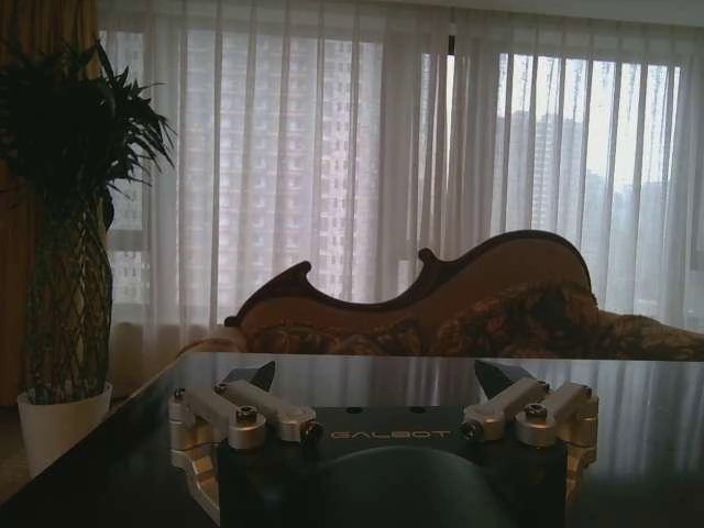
is the surface at [352, 35] closer than 5.8 m to the camera
(yes/no)

yes

Is the camera closer to the surface at [56, 54] than to the surface at [457, 57]? (yes/no)

yes

How far apart, point to point, are the surface at [228, 35] and the surface at [352, 35]? Use m. Just the number.

0.69

Give the depth of the surface at [418, 299] relative to the camera. Use m. Just the number.

1.97

Measure the straight-line distance from the surface at [56, 54] to the surface at [455, 349]. Use m. Just the number.

1.85

How far is the surface at [418, 299] located from the surface at [457, 57]? Use m. Just the number.

1.53

